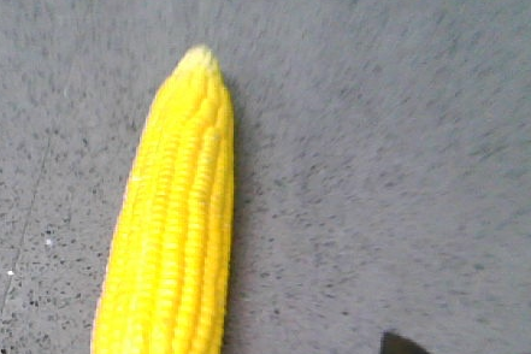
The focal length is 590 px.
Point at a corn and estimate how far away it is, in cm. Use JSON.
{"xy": [158, 328], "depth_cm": 21.7}
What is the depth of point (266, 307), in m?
0.268
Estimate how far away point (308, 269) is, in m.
0.276
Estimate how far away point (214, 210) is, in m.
0.248
